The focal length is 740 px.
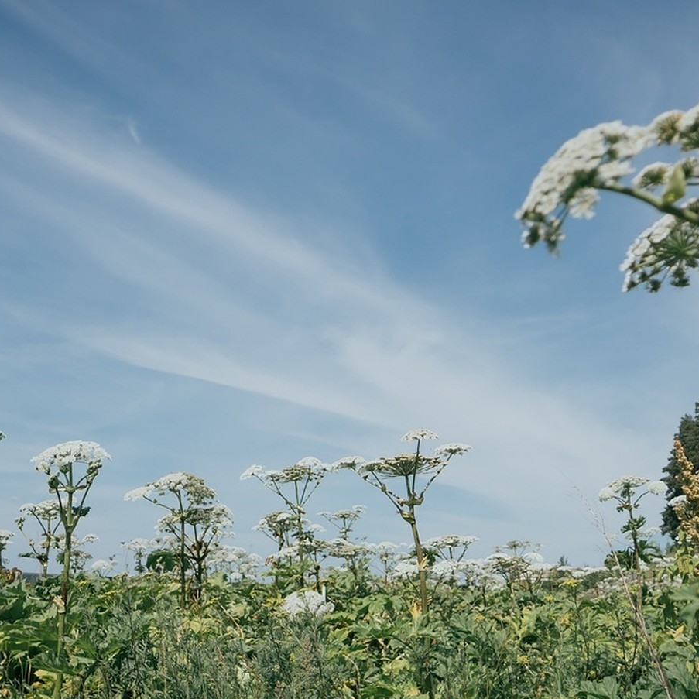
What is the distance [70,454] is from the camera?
526 cm

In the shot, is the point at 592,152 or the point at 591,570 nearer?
the point at 592,152

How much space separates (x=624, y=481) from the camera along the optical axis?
6.56 meters

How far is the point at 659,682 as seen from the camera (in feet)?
10.9

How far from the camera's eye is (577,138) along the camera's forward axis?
1792 mm

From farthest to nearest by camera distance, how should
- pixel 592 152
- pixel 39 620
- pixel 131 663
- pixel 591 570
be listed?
pixel 591 570 → pixel 39 620 → pixel 131 663 → pixel 592 152

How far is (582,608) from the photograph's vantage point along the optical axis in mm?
7746

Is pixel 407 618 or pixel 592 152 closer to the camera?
pixel 592 152

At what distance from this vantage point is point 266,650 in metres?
4.46

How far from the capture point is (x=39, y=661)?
4.54 meters

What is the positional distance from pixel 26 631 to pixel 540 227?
17.2 feet

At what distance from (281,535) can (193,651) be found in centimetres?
624

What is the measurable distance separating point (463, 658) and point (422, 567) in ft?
9.45

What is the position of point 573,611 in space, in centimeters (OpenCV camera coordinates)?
(214, 251, 709)

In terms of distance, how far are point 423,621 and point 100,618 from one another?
108 inches

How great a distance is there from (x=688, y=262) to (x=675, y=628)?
12.7 feet

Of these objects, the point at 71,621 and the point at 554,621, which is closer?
the point at 71,621

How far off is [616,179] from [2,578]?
11.5m

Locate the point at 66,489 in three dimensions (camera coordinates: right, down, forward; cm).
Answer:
(-193, 96, 500)

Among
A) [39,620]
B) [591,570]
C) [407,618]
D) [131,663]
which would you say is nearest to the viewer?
[131,663]

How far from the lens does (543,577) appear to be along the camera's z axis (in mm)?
9044

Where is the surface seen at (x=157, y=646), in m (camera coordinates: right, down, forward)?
(-1.33, 2.06, 5.06)

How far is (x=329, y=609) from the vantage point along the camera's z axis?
568 centimetres
